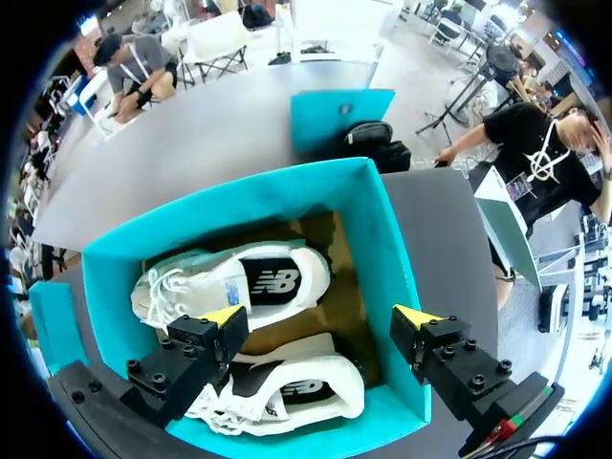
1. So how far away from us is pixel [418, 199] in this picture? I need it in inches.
The scene depth at pixel [418, 199] is 12.9 in.
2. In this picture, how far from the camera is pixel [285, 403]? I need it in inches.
The distance between the camera and pixel [285, 403] comes out to 7.5 in.
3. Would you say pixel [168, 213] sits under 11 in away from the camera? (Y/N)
Y
